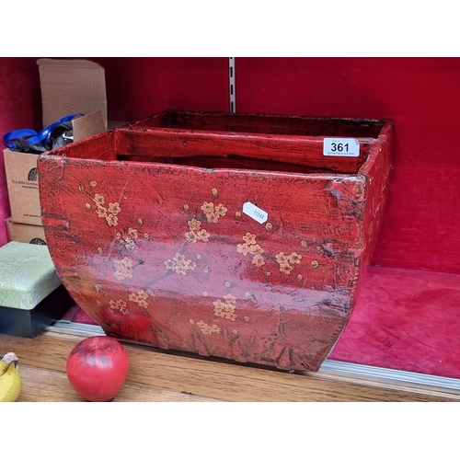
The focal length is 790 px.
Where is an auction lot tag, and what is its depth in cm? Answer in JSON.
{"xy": [340, 147], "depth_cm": 107.5}
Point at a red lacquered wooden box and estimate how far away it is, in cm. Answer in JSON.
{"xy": [221, 229], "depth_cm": 97.0}
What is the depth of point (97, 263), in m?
1.046
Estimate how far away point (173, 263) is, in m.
1.012
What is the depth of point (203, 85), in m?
1.333
